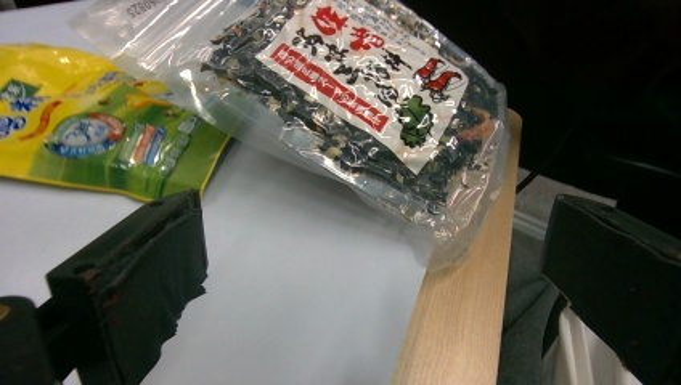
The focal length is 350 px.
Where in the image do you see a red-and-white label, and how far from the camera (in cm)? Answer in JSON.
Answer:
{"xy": [354, 89], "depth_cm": 21.2}

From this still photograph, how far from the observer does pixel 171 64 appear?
19.5 cm

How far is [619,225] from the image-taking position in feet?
0.233

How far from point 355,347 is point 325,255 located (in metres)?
0.053

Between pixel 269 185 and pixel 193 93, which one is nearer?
pixel 193 93

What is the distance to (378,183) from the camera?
0.671ft

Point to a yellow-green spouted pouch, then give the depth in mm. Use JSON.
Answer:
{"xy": [87, 127], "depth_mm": 214}

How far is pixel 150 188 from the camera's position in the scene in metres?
0.202

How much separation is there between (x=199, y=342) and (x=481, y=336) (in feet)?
0.491

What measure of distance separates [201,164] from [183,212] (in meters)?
0.147

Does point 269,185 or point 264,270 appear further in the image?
point 269,185

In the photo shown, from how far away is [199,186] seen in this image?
20.6cm

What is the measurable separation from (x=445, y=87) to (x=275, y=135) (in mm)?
120

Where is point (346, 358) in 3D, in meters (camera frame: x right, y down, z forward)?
(0.002, 0.075, 0.157)

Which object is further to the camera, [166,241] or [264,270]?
[264,270]

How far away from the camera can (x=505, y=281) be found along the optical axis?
23.2 cm

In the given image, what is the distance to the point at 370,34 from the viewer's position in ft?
0.751

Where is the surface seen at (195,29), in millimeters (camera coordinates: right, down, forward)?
(-87, -98, 207)

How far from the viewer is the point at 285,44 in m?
0.208
